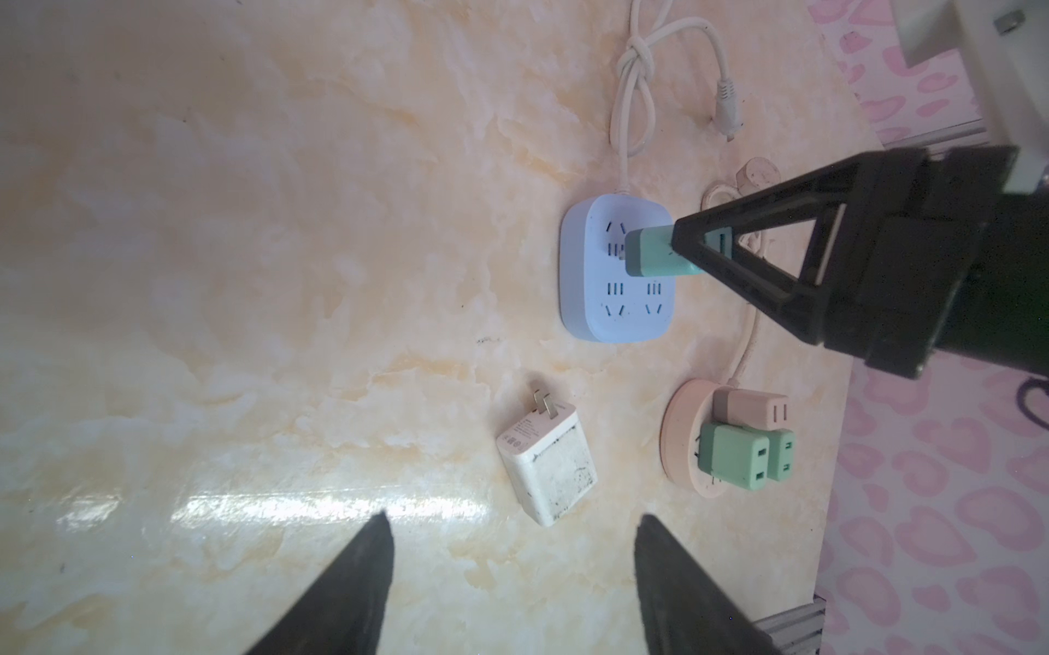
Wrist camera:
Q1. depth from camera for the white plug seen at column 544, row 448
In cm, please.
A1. 23.1

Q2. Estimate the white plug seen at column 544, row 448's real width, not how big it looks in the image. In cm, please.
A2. 5.6

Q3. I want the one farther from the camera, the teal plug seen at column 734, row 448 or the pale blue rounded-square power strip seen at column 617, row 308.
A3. teal plug

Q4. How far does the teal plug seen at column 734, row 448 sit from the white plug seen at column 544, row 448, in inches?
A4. 6.9

